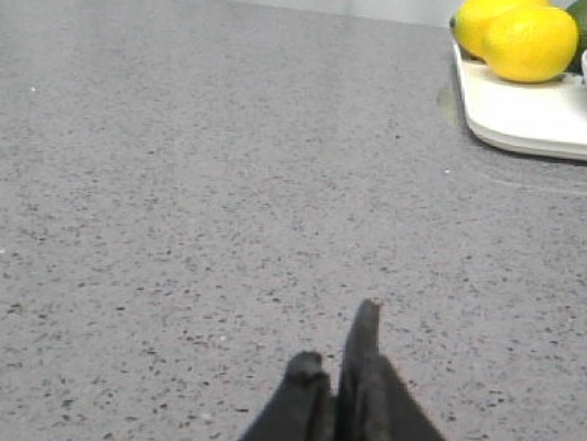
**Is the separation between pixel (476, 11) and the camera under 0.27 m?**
no

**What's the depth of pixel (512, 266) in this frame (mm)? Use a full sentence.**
Pixel (512, 266) has a depth from the camera of 305 mm.

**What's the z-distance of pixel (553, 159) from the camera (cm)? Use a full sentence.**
From where the picture was taken, pixel (553, 159) is about 42.5 cm away.

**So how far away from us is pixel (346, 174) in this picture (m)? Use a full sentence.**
The camera is separated from pixel (346, 174) by 0.384 m.

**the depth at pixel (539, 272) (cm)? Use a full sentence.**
The estimated depth of pixel (539, 272) from the camera is 30.2 cm.

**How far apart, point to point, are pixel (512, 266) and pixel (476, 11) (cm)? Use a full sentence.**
distance from pixel (512, 266) to pixel (476, 11) is roughly 34.3 cm

